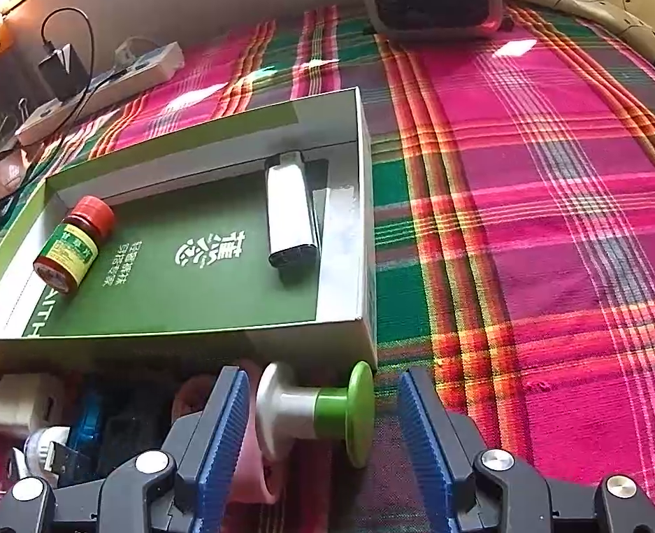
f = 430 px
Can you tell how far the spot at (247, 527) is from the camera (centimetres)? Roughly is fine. It's about 13 cm away.
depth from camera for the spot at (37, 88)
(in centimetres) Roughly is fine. I'd say 60 cm.
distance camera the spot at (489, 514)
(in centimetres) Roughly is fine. Roughly 7 cm from the viewpoint.
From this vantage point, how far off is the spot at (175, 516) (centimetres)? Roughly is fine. Depth: 7 cm.
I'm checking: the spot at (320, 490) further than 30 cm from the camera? No.
